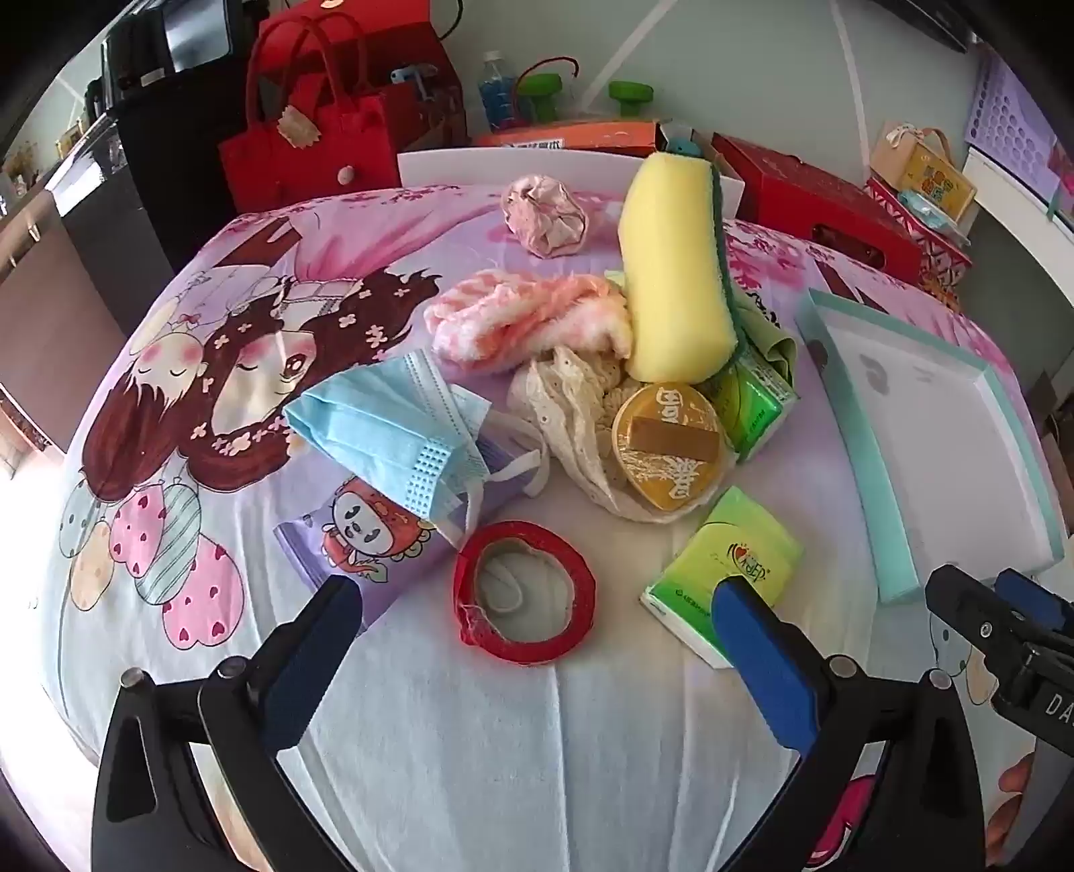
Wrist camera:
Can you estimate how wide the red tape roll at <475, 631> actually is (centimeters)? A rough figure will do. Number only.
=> 5
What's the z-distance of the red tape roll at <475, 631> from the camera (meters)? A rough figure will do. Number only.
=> 0.14
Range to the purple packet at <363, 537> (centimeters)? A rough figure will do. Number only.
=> 15
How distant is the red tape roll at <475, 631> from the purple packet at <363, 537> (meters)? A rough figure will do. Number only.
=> 0.06
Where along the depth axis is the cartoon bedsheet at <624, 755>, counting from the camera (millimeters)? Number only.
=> 126
